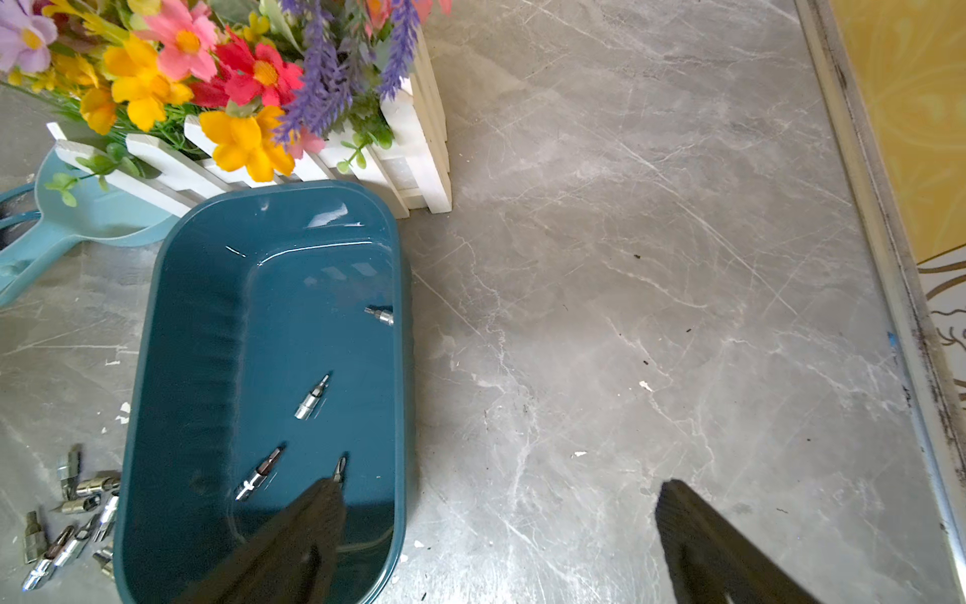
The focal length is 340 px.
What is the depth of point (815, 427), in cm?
24.4
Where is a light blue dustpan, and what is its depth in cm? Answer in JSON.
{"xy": [115, 219], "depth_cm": 30.7}
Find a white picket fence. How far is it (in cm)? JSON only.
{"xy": [404, 172], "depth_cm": 24.8}
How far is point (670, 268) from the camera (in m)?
0.275
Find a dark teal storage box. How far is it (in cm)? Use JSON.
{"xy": [276, 260], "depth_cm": 28.7}
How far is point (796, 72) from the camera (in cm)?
30.8
